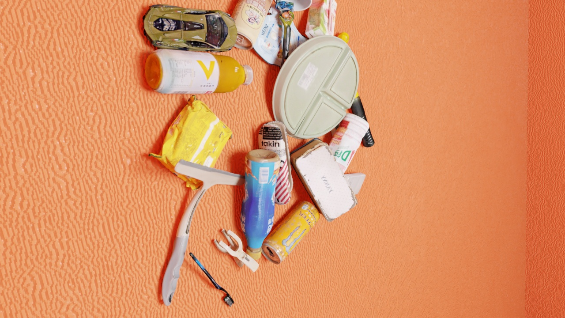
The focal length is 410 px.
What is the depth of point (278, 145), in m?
0.779
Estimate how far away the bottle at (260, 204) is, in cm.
77.5
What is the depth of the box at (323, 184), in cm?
88.1
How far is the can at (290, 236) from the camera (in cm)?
86.5
